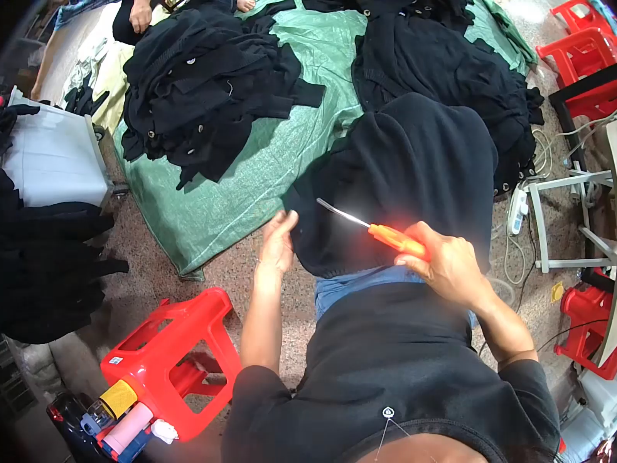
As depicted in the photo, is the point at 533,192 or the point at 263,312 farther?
the point at 533,192

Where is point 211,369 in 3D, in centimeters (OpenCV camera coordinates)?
(-46.9, 64.1, 91.2)

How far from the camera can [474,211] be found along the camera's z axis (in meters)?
0.342

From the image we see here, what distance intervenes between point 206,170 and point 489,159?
81.8cm

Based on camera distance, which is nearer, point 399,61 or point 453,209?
point 453,209

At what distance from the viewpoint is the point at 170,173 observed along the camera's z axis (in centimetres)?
81.9

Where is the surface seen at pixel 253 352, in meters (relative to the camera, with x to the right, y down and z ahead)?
(-0.098, 0.209, 0.367)

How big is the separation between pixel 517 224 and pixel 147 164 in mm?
1483

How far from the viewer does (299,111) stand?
2.368ft

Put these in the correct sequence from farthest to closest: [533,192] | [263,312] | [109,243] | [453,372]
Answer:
[109,243]
[533,192]
[263,312]
[453,372]

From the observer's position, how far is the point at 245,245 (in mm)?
820

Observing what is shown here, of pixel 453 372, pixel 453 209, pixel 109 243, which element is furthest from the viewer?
pixel 109 243

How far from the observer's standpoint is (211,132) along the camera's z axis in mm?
639

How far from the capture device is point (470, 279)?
0.795 ft

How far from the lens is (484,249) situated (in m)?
0.359

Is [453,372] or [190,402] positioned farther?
[190,402]

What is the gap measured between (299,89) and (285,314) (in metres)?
0.790

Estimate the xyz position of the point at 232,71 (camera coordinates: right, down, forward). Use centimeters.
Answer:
(-22.2, -45.4, 53.8)

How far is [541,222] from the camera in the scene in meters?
0.548

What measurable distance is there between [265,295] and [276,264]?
64mm

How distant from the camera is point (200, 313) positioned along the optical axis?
2.366 ft

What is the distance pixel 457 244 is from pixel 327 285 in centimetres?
24.2

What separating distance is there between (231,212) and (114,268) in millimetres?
762
